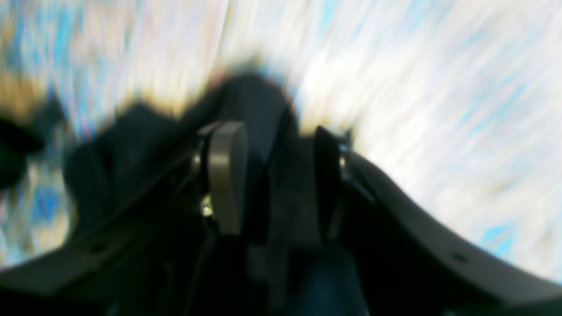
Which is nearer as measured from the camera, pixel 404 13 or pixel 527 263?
pixel 527 263

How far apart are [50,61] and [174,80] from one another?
15.6 centimetres

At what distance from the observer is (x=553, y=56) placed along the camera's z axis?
7.47 inches

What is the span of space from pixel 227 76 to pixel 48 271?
20.6 centimetres

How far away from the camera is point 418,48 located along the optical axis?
0.680ft

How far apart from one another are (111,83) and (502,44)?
0.336 m

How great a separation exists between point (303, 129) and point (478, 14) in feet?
0.544

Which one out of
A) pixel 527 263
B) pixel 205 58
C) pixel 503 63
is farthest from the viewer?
pixel 205 58

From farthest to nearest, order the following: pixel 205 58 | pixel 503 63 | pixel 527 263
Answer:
pixel 205 58
pixel 503 63
pixel 527 263

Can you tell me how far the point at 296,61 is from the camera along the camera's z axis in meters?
0.222

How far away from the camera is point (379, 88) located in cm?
20.5

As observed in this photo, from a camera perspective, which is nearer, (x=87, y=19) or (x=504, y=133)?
(x=504, y=133)

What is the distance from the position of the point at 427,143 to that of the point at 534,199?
2.83 inches

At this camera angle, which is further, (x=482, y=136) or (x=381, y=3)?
(x=381, y=3)

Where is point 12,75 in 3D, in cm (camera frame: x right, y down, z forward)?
(-29.6, -9.1, 27.6)

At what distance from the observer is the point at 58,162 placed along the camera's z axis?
0.236 meters

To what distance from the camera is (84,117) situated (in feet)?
0.803

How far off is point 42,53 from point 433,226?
38.9cm

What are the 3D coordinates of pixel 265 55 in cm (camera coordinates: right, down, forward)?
(-1.4, -9.0, 22.9)

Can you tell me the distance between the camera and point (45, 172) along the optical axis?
0.235m

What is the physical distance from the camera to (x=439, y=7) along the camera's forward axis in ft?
0.696

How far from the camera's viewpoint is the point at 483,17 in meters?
0.205

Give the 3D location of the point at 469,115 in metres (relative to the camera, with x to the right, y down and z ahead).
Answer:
(0.135, -0.030, 0.189)
